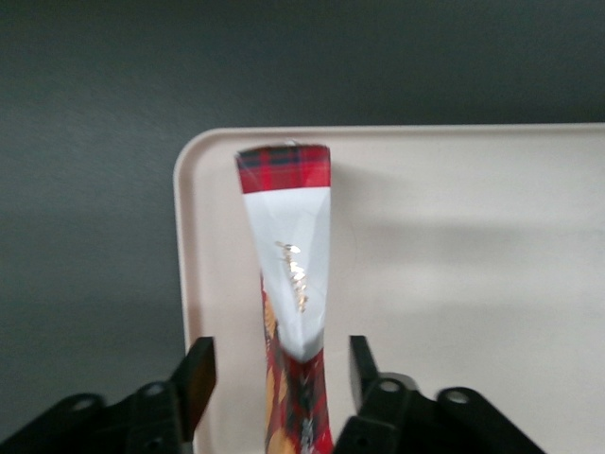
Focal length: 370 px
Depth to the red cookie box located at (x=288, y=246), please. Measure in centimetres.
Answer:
Looks like 15 cm.
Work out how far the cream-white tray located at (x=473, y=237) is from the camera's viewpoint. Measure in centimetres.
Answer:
Roughly 27 cm.
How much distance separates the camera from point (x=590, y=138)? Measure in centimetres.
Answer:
Roughly 26 cm.
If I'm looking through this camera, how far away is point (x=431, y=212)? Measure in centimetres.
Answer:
Point (x=431, y=212) sits about 27 cm away.
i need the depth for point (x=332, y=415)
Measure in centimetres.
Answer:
Close to 28 cm.
